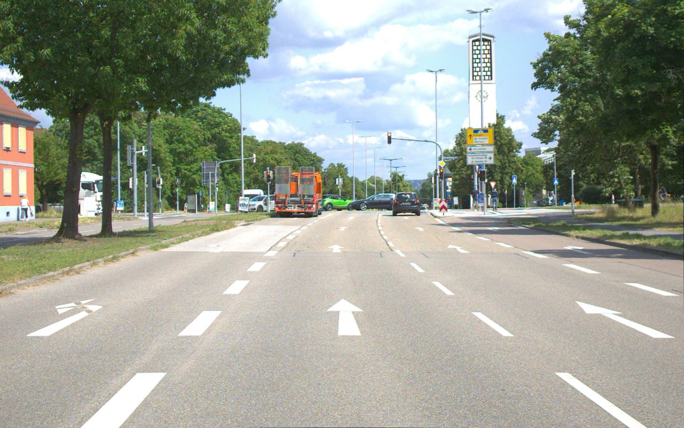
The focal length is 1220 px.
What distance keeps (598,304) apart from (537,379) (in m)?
7.98

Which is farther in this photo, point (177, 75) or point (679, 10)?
point (679, 10)

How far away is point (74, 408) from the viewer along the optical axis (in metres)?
8.72

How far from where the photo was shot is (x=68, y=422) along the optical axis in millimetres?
8105

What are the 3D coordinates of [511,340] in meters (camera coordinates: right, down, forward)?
(1.86, 1.40, 13.22)

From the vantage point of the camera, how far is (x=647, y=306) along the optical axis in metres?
17.7

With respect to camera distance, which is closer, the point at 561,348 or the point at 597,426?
the point at 597,426

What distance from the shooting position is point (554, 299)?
18.8 m

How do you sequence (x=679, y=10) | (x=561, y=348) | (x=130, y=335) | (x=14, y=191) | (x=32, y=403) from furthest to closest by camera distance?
1. (x=14, y=191)
2. (x=679, y=10)
3. (x=130, y=335)
4. (x=561, y=348)
5. (x=32, y=403)

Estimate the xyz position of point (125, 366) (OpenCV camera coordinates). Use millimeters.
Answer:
(-1919, 1394, 10918)

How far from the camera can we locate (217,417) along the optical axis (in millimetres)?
8383

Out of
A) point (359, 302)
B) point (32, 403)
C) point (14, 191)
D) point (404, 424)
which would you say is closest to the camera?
point (404, 424)

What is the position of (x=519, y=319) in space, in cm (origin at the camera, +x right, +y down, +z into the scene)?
(230, 139, 1561)

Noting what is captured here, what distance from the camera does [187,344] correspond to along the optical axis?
12.5 metres

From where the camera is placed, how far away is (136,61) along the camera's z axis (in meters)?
35.8

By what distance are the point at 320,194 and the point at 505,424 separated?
68.2 metres

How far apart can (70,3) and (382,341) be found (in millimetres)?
23935

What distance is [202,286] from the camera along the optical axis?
810 inches

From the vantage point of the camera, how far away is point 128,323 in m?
14.7

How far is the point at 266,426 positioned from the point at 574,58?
5072cm

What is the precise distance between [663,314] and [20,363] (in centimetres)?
894

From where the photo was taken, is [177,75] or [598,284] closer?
[598,284]

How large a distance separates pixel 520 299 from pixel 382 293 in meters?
2.15
